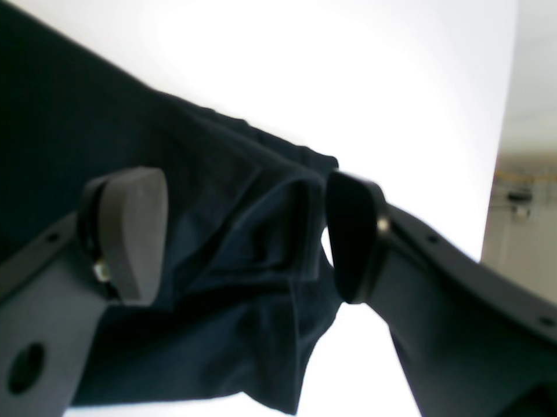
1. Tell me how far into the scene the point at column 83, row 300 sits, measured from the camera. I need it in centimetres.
7.4 centimetres.
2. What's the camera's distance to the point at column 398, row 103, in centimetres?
Maybe 25.9 centimetres.
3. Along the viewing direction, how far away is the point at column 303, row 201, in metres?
Estimated at 0.179 metres.
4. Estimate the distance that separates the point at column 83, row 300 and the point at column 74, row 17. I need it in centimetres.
I'd say 14.9 centimetres.
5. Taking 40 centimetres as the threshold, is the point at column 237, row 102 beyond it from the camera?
no
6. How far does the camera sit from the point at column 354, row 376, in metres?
Around 0.245 metres.
